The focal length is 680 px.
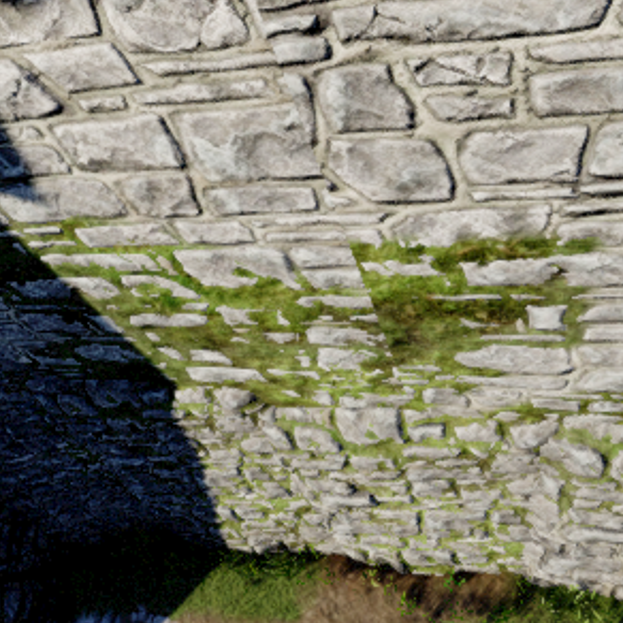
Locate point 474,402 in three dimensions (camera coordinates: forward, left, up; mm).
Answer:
(8474, -1974, -1085)

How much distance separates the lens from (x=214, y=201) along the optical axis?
5.44 metres

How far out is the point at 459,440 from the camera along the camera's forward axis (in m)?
9.14

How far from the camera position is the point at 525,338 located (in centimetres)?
679

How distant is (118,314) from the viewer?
7685mm

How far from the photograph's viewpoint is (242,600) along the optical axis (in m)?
13.3

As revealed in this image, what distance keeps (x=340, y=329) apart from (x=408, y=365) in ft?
3.50

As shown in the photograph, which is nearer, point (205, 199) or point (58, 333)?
point (205, 199)

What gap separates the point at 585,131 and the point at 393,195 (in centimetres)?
139

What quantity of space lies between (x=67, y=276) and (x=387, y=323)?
334 cm

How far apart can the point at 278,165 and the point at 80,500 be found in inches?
409

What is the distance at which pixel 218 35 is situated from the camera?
3920 millimetres

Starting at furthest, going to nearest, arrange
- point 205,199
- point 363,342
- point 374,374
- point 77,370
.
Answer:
point 77,370
point 374,374
point 363,342
point 205,199

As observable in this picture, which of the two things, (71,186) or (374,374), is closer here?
(71,186)

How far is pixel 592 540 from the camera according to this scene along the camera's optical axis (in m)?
10.4

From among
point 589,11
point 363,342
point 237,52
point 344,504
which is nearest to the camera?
point 589,11

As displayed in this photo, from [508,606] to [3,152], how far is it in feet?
36.2

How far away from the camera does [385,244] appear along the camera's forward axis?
223 inches

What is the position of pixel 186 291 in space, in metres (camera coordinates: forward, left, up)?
(6.92, 1.29, 0.22)

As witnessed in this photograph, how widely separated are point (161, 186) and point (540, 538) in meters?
8.59

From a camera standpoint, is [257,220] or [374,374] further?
[374,374]

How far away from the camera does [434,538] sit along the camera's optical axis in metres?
11.7

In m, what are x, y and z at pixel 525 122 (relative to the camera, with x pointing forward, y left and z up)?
(4.22, -1.32, 1.18)
